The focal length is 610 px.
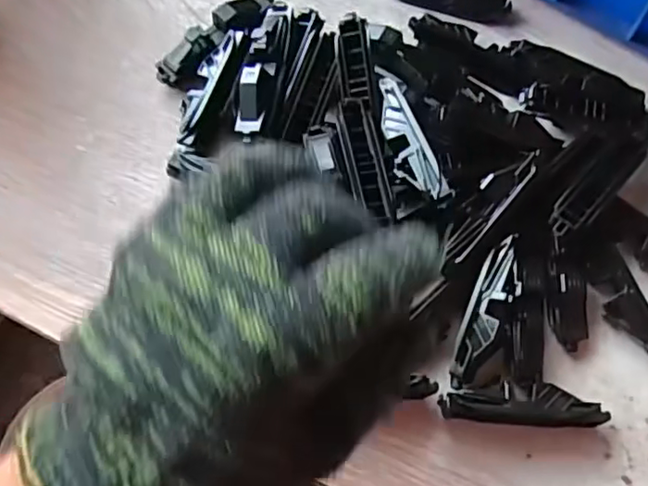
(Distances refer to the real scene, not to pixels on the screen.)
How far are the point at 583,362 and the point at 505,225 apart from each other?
0.082 meters

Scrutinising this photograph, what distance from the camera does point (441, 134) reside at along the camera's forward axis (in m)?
0.326

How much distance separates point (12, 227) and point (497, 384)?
26.6 cm

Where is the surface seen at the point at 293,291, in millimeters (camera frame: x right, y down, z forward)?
(-9, 15, 189)

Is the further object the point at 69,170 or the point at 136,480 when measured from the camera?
the point at 69,170

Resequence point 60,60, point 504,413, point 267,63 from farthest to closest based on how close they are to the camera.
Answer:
1. point 60,60
2. point 267,63
3. point 504,413

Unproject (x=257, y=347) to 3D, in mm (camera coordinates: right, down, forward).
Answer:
(-19, 31, 181)

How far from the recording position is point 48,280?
1.087 feet

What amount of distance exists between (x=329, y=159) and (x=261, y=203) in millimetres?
109

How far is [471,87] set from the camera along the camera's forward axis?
33.9 cm

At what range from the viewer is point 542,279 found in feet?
0.983

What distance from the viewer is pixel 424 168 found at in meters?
0.301

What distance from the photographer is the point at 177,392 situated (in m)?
0.189

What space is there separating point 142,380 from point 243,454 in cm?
3.9

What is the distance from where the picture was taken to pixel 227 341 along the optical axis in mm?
183

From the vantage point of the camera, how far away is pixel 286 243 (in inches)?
7.80

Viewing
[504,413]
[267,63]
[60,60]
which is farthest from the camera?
[60,60]

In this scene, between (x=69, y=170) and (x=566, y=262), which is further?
(x=69, y=170)

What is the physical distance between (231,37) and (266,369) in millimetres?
238

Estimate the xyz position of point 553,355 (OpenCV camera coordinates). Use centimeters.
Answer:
(12.0, 5.8, 30.4)

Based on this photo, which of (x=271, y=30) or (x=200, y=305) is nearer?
(x=200, y=305)

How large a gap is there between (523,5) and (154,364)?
30.8cm

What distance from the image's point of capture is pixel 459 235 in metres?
0.299
